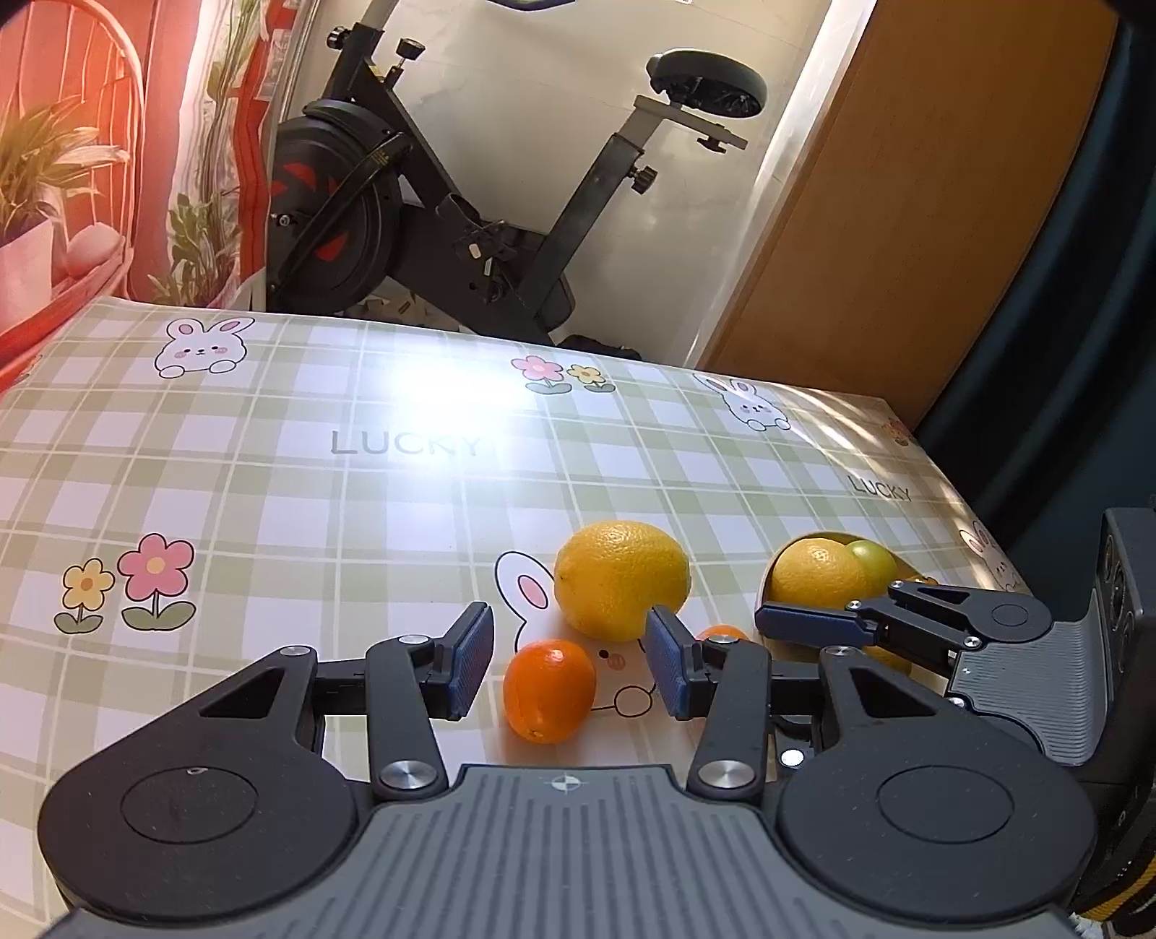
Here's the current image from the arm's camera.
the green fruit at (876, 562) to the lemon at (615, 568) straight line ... 174 millimetres
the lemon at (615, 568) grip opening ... 59 millimetres
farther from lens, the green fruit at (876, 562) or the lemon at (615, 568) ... the green fruit
